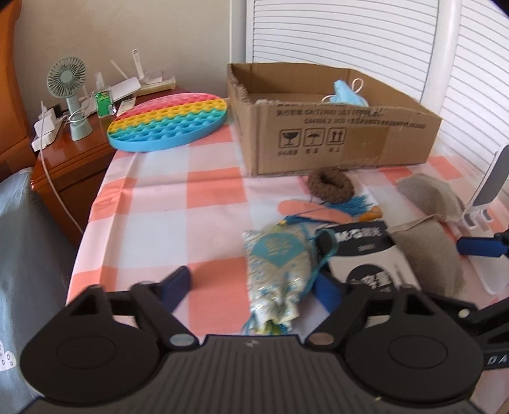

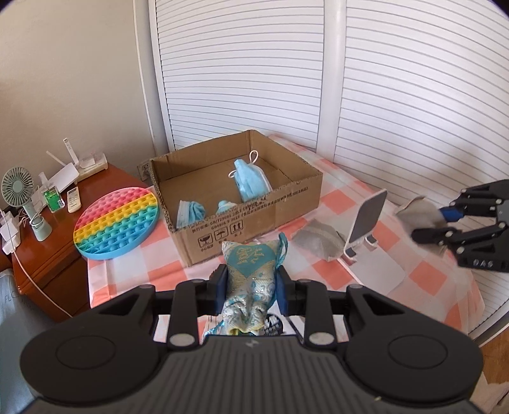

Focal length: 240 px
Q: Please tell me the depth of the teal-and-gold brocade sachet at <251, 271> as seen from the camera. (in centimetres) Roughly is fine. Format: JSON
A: {"estimate_cm": 13}
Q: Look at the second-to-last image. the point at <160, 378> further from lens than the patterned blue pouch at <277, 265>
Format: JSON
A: {"estimate": false}
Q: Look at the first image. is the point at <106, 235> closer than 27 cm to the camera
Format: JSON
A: {"estimate": true}
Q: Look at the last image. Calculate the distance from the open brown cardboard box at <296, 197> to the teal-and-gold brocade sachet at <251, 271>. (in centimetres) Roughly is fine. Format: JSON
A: {"estimate_cm": 26}
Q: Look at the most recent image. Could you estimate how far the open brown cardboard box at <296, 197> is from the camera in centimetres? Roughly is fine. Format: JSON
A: {"estimate_cm": 37}
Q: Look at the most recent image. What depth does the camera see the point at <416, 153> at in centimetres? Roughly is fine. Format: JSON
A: {"estimate_cm": 43}
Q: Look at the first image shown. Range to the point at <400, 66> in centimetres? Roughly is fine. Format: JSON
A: {"estimate_cm": 40}
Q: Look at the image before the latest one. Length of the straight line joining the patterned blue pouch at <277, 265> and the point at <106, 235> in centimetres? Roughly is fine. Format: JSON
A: {"estimate_cm": 15}
